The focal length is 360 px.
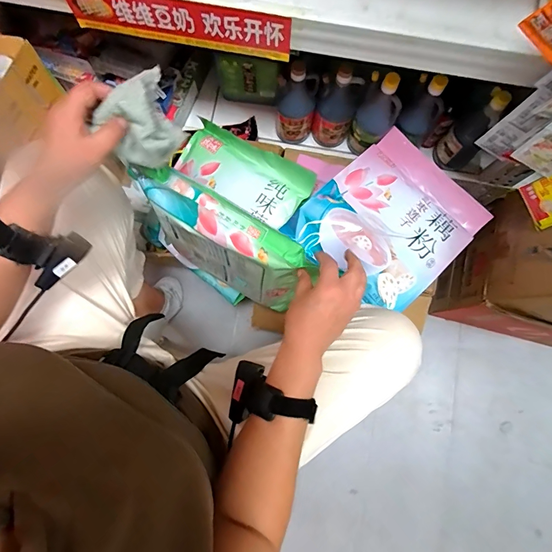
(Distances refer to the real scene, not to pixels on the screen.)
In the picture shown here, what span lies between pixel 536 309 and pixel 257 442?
1.713 feet

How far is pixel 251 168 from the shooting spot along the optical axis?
0.747 metres

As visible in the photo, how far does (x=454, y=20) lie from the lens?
1.653 feet

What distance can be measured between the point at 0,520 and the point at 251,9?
605mm

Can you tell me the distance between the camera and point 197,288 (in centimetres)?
97.8

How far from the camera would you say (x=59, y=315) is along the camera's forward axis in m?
0.500

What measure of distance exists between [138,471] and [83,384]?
8.9cm

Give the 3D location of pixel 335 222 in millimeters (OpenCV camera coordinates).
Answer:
(116, -105, 710)

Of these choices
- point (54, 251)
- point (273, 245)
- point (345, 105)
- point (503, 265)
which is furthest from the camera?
point (345, 105)

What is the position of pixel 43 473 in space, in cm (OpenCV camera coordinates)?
(-13.9, 11.8, 21.7)

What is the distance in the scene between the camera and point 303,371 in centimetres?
42.0

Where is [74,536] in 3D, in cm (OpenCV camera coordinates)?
(-11.2, 14.4, 20.1)

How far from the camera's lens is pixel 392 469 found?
35.88 inches

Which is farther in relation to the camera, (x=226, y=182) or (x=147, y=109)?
(x=226, y=182)

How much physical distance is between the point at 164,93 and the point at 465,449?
108.8 cm

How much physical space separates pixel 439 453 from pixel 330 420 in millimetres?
565

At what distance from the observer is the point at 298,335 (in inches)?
16.83

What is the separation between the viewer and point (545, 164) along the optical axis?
521 mm

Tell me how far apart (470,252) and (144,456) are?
77.1 cm

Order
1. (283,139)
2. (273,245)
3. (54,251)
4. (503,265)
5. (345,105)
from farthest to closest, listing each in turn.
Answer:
(283,139), (345,105), (503,265), (273,245), (54,251)

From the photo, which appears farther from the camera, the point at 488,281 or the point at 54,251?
the point at 488,281

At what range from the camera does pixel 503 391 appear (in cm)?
91.6
